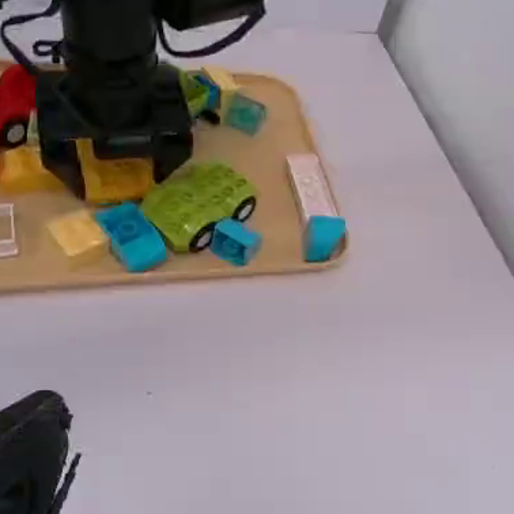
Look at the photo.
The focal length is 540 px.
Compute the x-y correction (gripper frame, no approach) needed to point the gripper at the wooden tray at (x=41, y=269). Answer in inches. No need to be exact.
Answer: 8 to the left; 5 down
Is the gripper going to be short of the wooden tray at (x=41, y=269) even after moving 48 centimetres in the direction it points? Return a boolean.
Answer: false
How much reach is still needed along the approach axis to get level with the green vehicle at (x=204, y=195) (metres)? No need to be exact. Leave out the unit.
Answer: 0.35
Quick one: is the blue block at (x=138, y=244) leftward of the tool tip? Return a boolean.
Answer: true
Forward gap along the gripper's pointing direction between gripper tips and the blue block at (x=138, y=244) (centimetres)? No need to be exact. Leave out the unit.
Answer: 29
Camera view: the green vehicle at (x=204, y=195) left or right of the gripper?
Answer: left
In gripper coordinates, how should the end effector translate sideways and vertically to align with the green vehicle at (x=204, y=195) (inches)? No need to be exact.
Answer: 4 to the left; 4 down
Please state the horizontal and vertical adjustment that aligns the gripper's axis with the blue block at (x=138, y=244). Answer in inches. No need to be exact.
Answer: 6 to the left; 5 down
